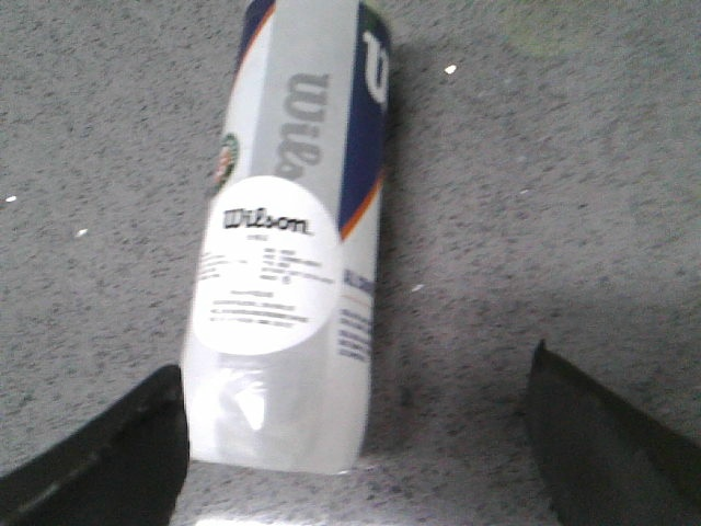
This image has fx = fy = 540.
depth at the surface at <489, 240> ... 0.258 m.
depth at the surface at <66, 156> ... 0.333 m.
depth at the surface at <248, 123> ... 0.220 m.
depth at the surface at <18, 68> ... 0.372 m.
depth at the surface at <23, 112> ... 0.355 m.
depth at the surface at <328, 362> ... 0.193 m.
